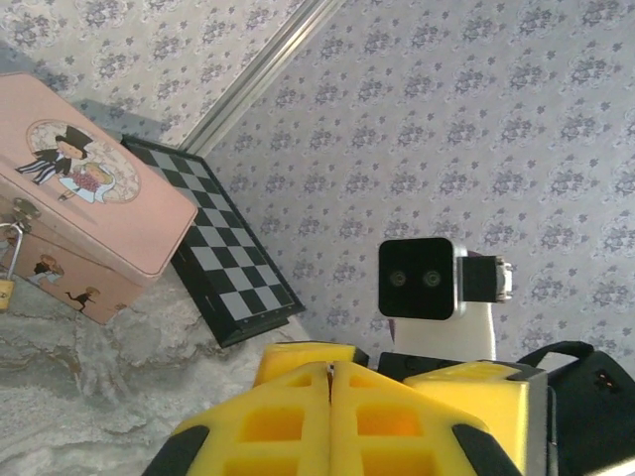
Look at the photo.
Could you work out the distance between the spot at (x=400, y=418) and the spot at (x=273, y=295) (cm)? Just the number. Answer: 55.0
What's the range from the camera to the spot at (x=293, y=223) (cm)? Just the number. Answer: 78.8
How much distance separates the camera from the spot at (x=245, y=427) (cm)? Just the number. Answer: 6.7
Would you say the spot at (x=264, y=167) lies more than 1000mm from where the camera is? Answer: no
